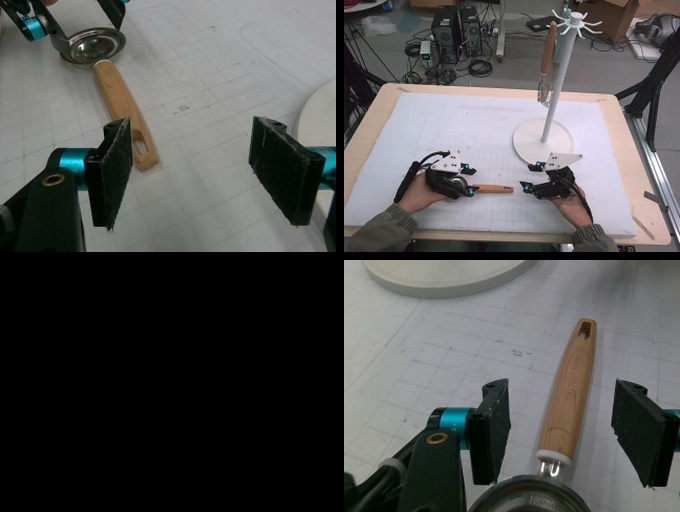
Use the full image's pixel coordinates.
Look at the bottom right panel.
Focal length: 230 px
grip width for the handle at (570,397) (cm):
2.4
